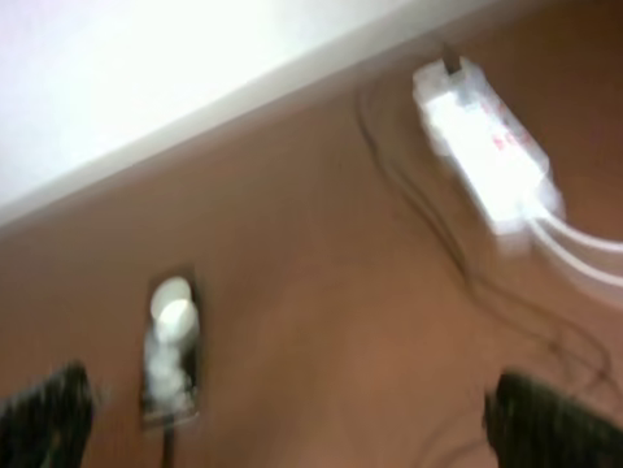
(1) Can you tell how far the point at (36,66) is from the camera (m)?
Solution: ~0.629 m.
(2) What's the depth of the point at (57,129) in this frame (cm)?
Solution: ~70.9 cm.
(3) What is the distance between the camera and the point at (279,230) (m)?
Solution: ~0.500 m.
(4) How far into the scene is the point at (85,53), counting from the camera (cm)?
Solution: ~62.8 cm.
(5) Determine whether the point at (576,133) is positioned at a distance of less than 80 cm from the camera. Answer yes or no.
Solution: Yes.
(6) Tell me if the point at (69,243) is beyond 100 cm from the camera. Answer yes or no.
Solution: No.
